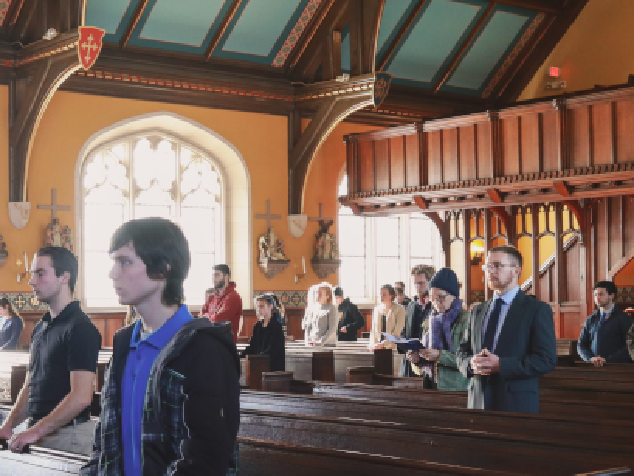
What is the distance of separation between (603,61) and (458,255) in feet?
13.6

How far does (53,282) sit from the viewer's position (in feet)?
12.1

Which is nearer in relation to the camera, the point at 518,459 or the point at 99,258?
the point at 518,459

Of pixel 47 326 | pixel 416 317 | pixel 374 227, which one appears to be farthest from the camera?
pixel 374 227

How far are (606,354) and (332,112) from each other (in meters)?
6.95

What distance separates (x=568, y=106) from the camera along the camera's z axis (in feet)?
43.4

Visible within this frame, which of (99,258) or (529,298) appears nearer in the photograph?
(529,298)

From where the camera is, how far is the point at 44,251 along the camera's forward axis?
3.74m

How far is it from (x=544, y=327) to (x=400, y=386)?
2.05m

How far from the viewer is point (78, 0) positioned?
456 inches

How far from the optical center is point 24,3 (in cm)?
1219

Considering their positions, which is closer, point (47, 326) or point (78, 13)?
point (47, 326)

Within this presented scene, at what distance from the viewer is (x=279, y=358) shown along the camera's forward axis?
27.8 ft

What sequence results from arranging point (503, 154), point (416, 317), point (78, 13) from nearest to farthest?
point (416, 317)
point (78, 13)
point (503, 154)

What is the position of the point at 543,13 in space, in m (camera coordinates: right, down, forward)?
(3.37, -3.38, 16.89)

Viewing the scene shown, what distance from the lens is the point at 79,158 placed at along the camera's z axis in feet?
43.5

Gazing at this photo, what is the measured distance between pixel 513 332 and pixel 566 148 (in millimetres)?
8804

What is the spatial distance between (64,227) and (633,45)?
9.01 meters

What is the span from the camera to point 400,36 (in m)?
15.6

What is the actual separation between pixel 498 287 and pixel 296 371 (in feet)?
16.2

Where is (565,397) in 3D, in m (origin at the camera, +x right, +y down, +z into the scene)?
(1.46, 0.95, 6.50)

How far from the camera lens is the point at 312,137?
1516 cm

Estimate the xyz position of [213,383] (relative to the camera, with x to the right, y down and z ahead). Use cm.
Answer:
(-21, 30, 216)
